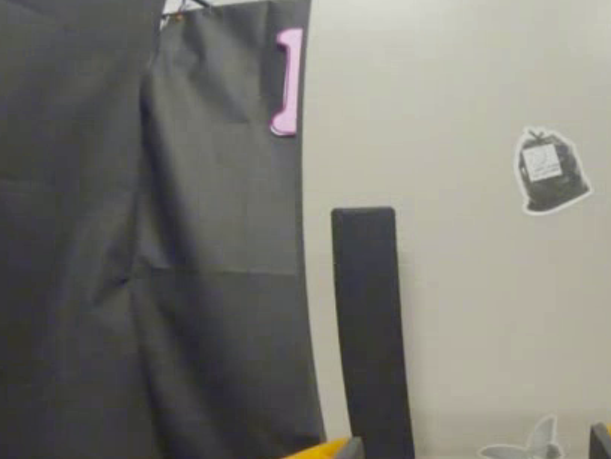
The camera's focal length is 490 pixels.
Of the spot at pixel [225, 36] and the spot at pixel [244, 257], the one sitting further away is the spot at pixel [225, 36].
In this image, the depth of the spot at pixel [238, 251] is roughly one hundred centimetres.
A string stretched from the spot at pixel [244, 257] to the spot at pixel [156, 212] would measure twenty-four centimetres.
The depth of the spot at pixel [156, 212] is one hundred six centimetres.
